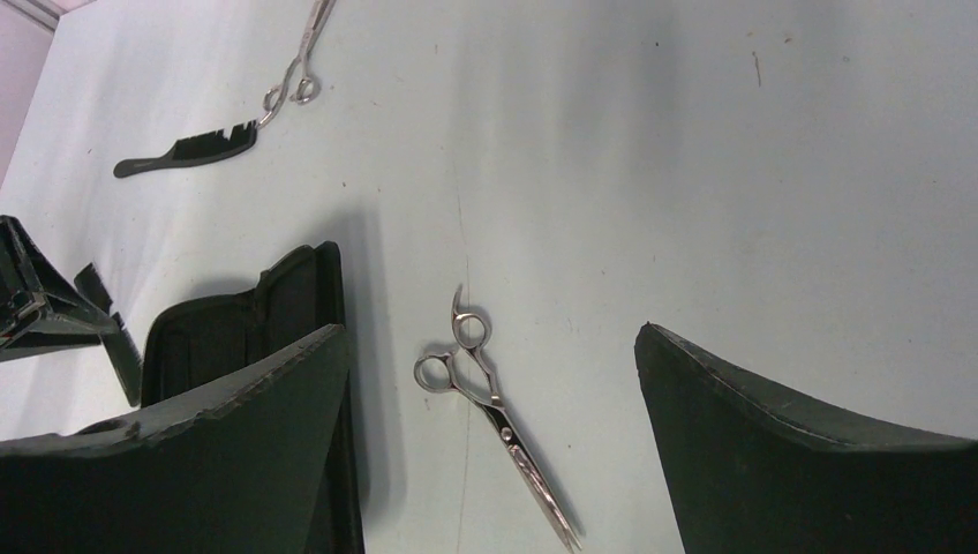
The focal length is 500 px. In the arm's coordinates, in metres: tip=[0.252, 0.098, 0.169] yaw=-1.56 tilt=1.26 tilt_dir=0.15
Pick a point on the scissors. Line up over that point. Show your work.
Scissors: at (490, 404)
Going straight down, the gripper lands at: (599, 393)
Offset right in the picture ≈ -0.065 m
Offset up in the picture ≈ -0.004 m
Picture right, in the arm's axes = (cos(yaw), sin(yaw)) = (cos(-1.56), sin(-1.56)) = (0.011, -1.000)
Picture up, in the arm's axes = (-sin(yaw), cos(yaw)) = (1.000, 0.011)
Move = offset right · picture right + offset up · picture up = -0.065 · (0.011, -1.000) + (-0.004) · (1.000, 0.011) = (-0.005, 0.065) m
New position = tip + move = (0.252, 0.098) + (-0.005, 0.065) = (0.247, 0.163) m
Distance to move = √((-0.005)² + 0.065²) = 0.065 m
Lined up before moving (within 0.02 m)? 0.065 ≥ 0.02, so no
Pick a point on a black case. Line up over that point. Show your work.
Black case: at (215, 334)
Going straight down, the gripper lands at: (599, 393)
Offset right in the picture ≈ -0.299 m
Offset up in the picture ≈ 0.057 m
Picture right, in the arm's axes = (cos(yaw), sin(yaw)) = (cos(-1.56), sin(-1.56)) = (0.011, -1.000)
Picture up, in the arm's axes = (-sin(yaw), cos(yaw)) = (1.000, 0.011)
Move = offset right · picture right + offset up · picture up = -0.299 · (0.011, -1.000) + 0.057 · (1.000, 0.011) = (0.054, 0.300) m
New position = tip + move = (0.252, 0.098) + (0.054, 0.300) = (0.306, 0.398) m
Distance to move = √(0.054² + 0.300²) = 0.305 m
Lined up before moving (within 0.02 m)? 0.305 ≥ 0.02, so no
